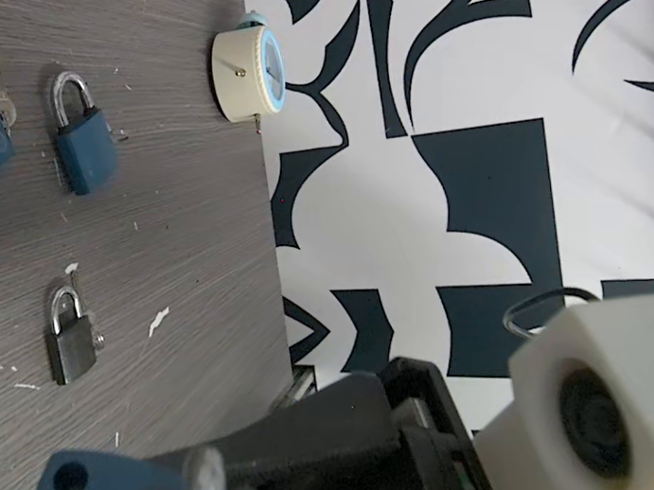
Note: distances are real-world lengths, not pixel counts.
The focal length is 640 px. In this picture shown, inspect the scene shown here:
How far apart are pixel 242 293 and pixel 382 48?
1.030ft

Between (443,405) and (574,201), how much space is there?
1.917 ft

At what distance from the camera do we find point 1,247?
318 millimetres

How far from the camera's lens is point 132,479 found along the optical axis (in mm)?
136

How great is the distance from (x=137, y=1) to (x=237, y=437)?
15.98 inches

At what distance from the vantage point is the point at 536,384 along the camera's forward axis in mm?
137

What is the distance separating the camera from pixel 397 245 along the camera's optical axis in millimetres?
782

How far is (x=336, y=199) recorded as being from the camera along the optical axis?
78.7 centimetres

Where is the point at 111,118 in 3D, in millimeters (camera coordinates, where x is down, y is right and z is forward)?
(-85, -155, 428)

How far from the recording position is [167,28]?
51.5 cm

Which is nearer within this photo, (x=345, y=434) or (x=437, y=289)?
(x=345, y=434)

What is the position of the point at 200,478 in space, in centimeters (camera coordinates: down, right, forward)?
(3.0, -1.8, 9.1)

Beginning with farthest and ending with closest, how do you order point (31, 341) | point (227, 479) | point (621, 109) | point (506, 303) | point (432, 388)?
point (506, 303), point (621, 109), point (31, 341), point (432, 388), point (227, 479)

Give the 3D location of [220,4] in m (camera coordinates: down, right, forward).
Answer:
(-0.236, -0.112, 0.634)

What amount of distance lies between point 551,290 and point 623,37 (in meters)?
0.253

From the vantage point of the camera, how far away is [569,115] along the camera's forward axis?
2.354 ft

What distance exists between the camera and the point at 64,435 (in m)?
0.364

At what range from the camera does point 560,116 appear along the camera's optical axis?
719 millimetres

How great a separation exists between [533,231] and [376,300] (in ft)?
0.606

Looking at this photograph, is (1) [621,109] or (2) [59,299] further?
(1) [621,109]

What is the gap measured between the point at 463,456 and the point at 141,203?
1.104ft

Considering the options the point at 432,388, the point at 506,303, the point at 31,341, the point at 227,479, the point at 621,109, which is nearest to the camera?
the point at 227,479
